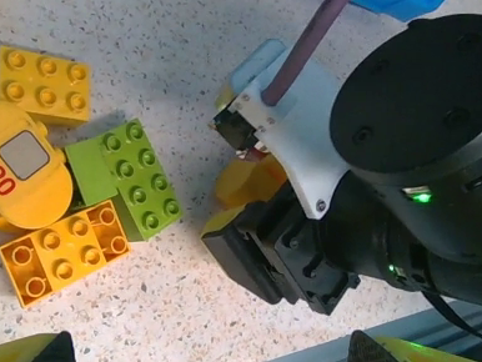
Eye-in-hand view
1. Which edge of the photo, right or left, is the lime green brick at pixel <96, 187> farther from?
right
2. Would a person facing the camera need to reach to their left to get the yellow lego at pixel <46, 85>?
no
